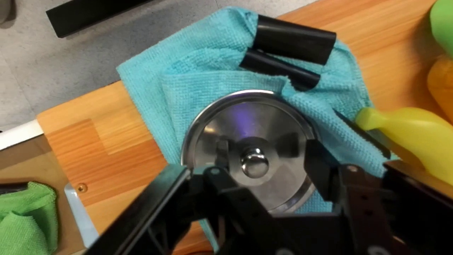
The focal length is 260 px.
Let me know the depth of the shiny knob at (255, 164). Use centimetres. 17.5
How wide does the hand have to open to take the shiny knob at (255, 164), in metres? 0.018
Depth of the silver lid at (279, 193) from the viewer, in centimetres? 18.9
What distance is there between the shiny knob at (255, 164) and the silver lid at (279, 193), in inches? 1.3
